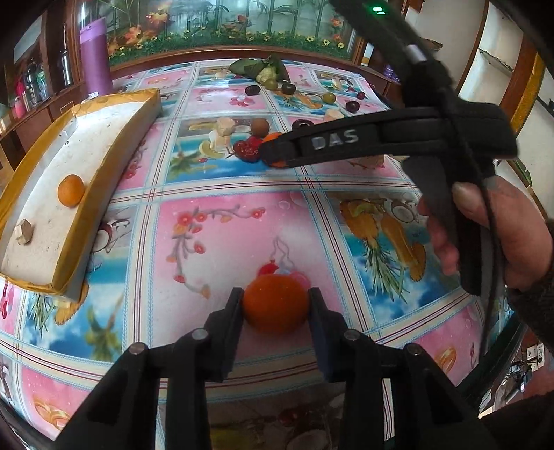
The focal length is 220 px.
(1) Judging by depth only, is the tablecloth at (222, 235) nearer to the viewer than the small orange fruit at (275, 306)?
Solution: No.
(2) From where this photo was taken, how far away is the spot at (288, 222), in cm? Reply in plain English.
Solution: The camera sees the spot at (288, 222) at a depth of 16.8cm.
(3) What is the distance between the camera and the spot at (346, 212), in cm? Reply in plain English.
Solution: Looking through the camera, the spot at (346, 212) is about 18.4cm away.
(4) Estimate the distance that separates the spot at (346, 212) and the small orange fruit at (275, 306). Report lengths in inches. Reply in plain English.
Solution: A string stretched from the spot at (346, 212) to the small orange fruit at (275, 306) would measure 4.7in.
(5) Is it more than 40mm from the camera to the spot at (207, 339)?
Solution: Yes.
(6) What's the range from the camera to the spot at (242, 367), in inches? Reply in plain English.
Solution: Relative to the camera, the spot at (242, 367) sits at a depth of 3.9in.
